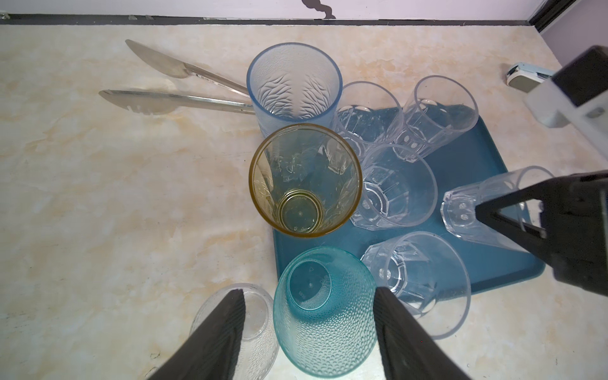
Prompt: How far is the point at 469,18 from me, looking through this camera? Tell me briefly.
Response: It's roughly 512 millimeters from the lens.

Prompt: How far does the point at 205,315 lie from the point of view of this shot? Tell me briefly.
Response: About 235 millimeters from the camera.

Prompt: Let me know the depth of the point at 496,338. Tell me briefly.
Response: 271 millimeters or so.

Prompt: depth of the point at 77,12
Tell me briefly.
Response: 360 millimeters.

